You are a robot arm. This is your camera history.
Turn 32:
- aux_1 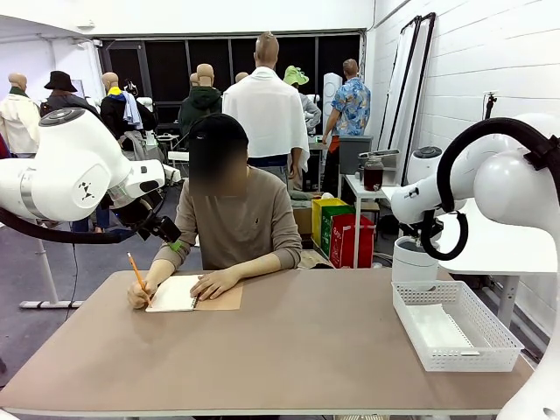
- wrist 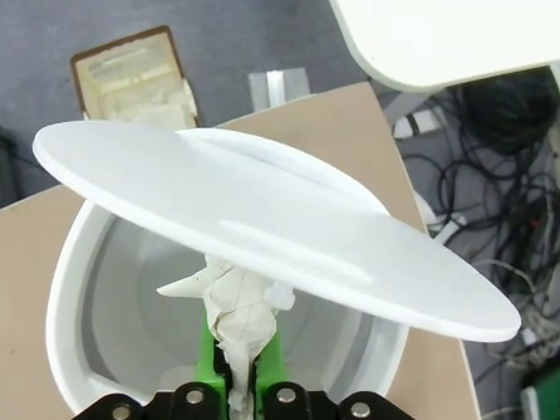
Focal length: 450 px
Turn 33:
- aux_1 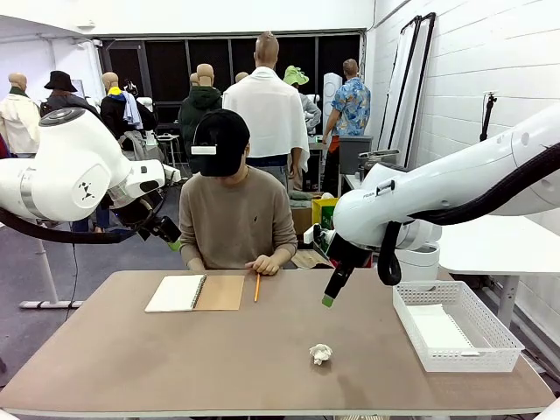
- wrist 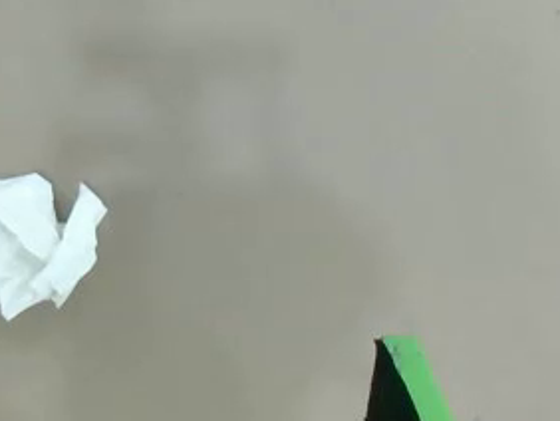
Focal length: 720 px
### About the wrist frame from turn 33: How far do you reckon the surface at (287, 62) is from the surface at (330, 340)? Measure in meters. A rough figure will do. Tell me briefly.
Close to 0.1 m.

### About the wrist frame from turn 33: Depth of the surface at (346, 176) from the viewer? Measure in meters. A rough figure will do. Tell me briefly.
It's about 0.3 m away.

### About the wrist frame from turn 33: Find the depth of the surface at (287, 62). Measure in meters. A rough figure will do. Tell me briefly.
I'd estimate 0.3 m.

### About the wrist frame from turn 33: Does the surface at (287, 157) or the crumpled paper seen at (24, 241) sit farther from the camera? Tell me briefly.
The surface at (287, 157).

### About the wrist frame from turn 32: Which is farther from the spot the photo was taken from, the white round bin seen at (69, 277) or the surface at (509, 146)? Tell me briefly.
Looks like the surface at (509, 146).

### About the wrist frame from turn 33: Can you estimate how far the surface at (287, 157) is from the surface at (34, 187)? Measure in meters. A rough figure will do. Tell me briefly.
About 0.1 m.

